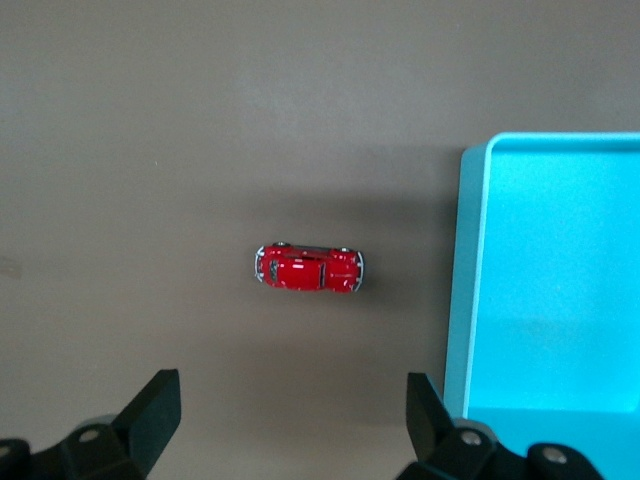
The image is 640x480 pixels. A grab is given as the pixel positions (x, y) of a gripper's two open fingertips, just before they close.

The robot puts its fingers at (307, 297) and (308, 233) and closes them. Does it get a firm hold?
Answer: Yes

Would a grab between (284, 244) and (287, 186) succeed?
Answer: No

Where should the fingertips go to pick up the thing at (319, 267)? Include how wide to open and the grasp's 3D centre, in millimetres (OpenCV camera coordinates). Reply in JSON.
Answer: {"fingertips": [[307, 291], [309, 239]], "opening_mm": 59, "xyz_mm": [-15, 27, 421]}

